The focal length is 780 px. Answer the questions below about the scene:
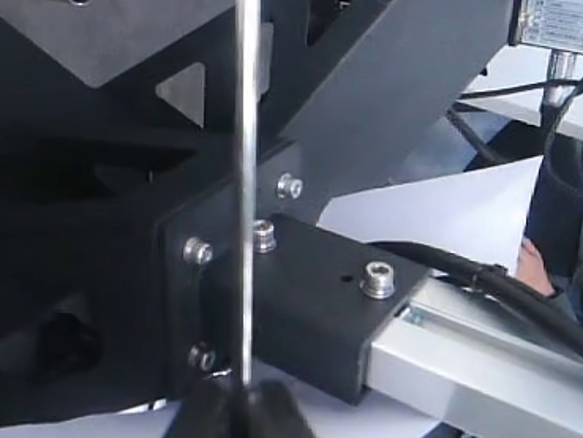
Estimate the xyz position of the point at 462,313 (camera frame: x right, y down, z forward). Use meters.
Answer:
(0.049, 0.027, 0.228)

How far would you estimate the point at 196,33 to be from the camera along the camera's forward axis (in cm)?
46.4

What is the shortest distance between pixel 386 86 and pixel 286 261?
0.215 meters

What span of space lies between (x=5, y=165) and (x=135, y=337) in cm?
17.6

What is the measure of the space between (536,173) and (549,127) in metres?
0.232

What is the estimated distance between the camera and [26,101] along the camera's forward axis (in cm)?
44.3

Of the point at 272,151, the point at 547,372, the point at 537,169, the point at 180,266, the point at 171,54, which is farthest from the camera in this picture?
the point at 171,54

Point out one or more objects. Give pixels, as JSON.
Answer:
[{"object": "skewer", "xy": [244, 122]}]

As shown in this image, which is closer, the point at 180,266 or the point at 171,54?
the point at 180,266

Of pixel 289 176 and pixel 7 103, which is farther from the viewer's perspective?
pixel 7 103

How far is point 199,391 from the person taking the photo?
0.358 ft

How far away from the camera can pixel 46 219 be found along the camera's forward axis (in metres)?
0.250

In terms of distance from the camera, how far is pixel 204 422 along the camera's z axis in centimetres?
9.8

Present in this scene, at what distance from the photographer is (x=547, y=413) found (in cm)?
19.6

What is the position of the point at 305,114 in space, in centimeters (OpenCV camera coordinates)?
(0.7, -5.6, 41.8)

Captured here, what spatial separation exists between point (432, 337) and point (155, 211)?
0.088 metres

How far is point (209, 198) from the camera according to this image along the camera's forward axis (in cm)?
23.4

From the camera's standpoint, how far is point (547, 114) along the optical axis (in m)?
0.493
